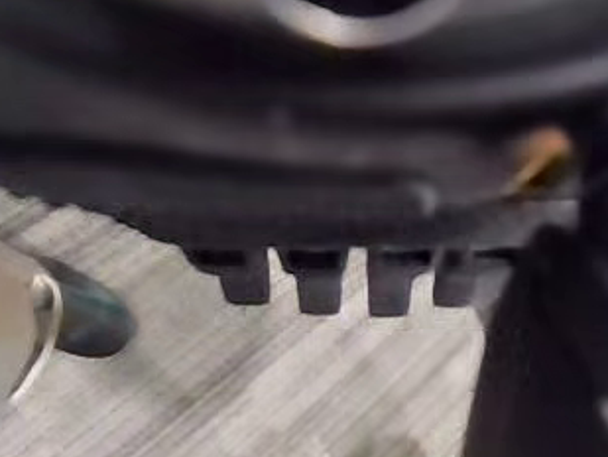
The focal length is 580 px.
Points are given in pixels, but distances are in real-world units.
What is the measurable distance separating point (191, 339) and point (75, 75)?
62.1 centimetres

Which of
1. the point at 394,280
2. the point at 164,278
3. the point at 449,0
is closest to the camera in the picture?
the point at 449,0

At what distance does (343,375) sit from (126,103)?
0.71 m

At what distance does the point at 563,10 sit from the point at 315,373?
2.286 feet

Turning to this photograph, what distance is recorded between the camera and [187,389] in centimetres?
64.5

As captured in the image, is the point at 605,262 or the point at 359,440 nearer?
the point at 605,262

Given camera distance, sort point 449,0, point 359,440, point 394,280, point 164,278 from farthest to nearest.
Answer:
point 359,440, point 164,278, point 394,280, point 449,0

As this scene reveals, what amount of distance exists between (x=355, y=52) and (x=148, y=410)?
64.1 cm

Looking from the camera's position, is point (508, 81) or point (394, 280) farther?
point (394, 280)

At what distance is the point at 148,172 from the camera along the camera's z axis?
2.19 inches

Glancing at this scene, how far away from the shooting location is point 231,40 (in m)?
0.05

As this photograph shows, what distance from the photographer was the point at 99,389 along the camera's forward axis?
60.7 centimetres

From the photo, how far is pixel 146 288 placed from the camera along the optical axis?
0.63 metres

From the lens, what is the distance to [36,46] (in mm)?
49

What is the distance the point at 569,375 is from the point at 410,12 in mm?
30

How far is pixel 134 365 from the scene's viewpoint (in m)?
0.62

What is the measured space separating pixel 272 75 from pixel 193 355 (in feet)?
2.07

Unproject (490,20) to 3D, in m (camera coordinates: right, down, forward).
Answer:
(0.013, -0.015, 0.044)

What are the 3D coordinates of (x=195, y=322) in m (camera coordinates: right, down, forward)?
(-0.118, 0.103, 0.648)

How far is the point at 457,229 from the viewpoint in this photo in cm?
6.6

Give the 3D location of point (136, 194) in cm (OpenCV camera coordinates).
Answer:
(-1.6, -0.3, 6.0)

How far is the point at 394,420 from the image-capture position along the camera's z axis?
0.77 meters

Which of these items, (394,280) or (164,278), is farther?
(164,278)
